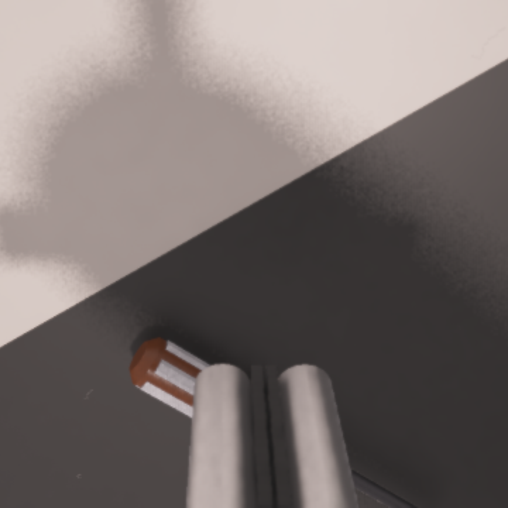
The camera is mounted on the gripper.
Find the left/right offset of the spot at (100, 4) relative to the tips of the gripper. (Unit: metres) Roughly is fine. left 0.04 m
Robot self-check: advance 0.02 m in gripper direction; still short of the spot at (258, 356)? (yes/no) yes
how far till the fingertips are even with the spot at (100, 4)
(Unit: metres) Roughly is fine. 0.05 m
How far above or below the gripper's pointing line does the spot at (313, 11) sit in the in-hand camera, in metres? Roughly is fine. up 0.08 m
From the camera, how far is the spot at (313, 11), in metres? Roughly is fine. 0.16 m
